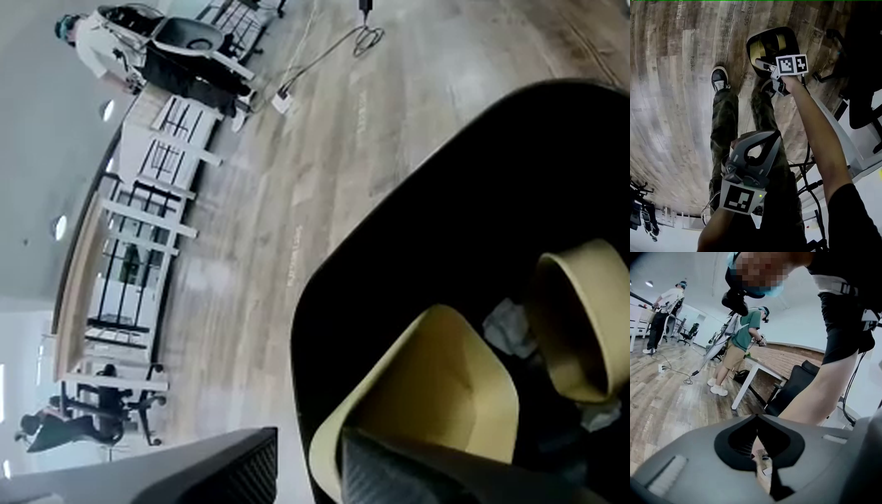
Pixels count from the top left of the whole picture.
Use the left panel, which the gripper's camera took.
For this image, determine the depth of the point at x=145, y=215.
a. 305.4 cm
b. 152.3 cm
b
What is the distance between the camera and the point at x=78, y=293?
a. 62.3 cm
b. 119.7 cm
b
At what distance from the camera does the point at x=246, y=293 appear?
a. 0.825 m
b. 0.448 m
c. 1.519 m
a
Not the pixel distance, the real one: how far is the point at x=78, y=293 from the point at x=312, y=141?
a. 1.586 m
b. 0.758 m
a
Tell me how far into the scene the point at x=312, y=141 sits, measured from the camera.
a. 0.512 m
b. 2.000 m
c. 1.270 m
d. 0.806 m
d
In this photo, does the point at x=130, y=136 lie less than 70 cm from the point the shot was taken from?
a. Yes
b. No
b
